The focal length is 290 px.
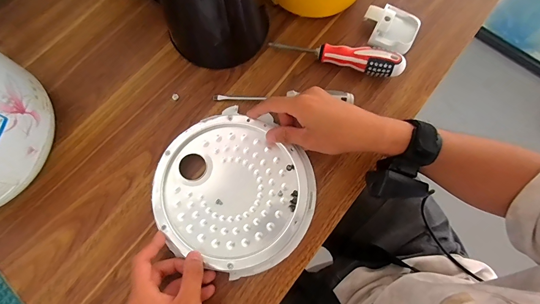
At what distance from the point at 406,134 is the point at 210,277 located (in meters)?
0.267

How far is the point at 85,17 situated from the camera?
44.2cm

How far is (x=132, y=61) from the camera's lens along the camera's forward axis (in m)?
0.421

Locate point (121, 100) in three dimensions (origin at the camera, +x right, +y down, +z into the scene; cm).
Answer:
(-20.5, -7.0, 40.5)

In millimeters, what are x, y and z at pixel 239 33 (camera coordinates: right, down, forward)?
(-42, -163, 405)

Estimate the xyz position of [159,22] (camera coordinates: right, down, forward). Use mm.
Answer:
(-163, -190, 432)

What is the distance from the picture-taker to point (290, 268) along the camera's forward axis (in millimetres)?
350

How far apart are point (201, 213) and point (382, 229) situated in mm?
310

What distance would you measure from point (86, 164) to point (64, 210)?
0.060m

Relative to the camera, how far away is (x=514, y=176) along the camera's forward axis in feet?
1.050

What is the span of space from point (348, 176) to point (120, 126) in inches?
12.17

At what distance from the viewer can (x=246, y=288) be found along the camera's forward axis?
34.2cm

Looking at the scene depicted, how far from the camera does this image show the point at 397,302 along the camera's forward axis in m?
0.361

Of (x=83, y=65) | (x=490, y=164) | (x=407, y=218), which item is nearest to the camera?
(x=490, y=164)

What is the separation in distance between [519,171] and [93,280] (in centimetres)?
49.6

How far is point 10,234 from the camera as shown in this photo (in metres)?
0.356

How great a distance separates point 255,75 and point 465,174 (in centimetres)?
29.0

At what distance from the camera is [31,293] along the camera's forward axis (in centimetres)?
33.8

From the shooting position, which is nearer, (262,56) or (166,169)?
(166,169)

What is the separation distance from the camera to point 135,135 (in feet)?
1.285

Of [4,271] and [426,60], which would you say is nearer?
[4,271]

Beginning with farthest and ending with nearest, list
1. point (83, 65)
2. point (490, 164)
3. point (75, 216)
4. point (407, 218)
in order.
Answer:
point (407, 218)
point (83, 65)
point (75, 216)
point (490, 164)
